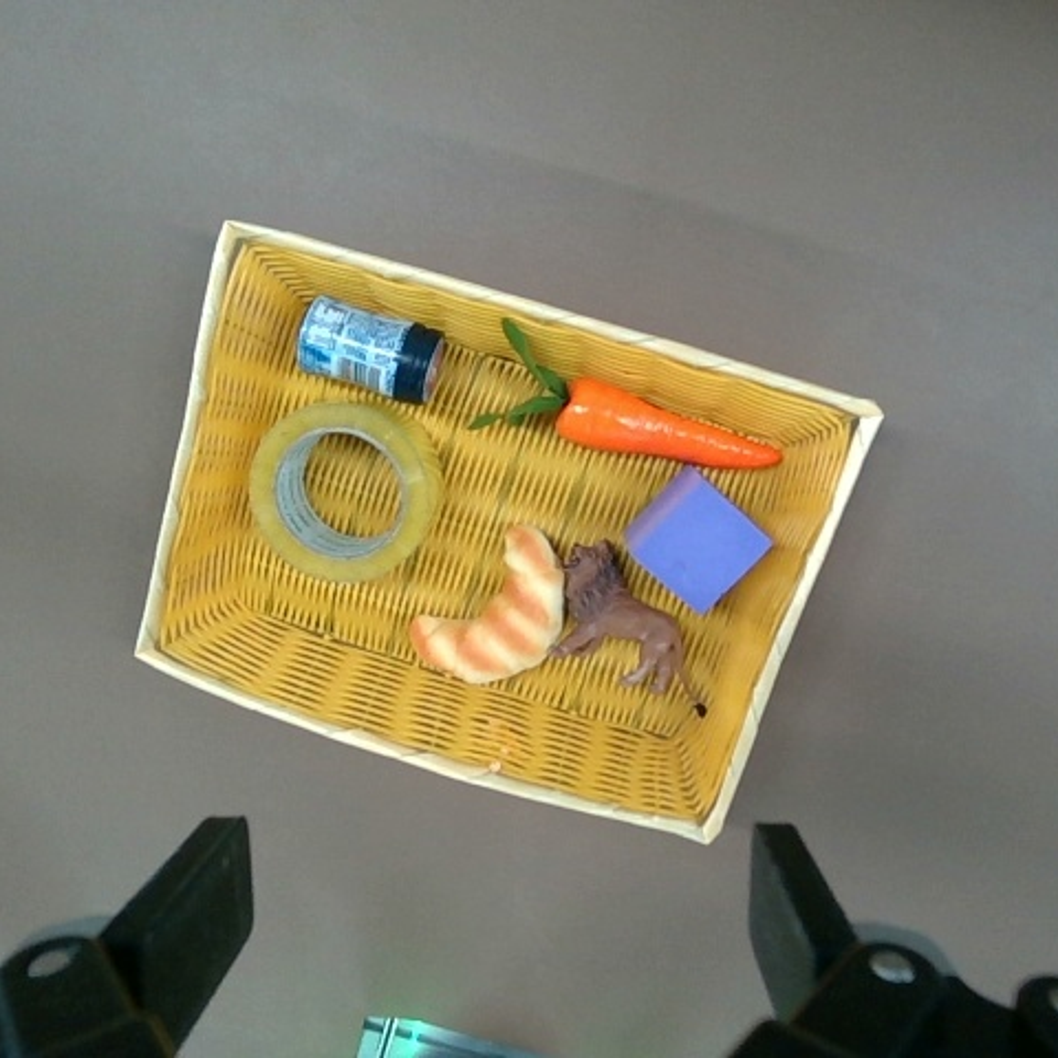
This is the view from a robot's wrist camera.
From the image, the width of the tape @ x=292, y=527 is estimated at 11.4 cm.
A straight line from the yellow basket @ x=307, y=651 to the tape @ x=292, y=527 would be 7.8 cm long.
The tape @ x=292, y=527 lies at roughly 52.9 cm from the camera.
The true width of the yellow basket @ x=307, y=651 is 37.8 cm.
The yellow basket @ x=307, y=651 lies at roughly 53.7 cm from the camera.
